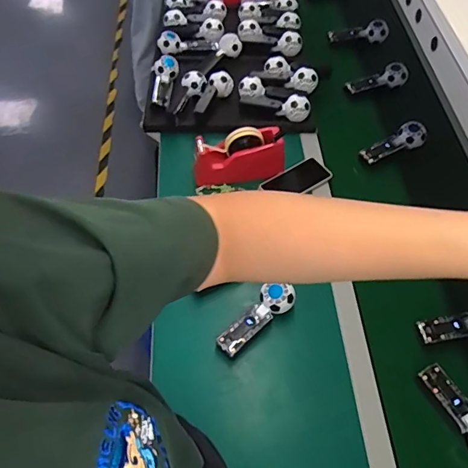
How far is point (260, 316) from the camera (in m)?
0.812
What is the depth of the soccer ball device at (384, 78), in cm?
122.5
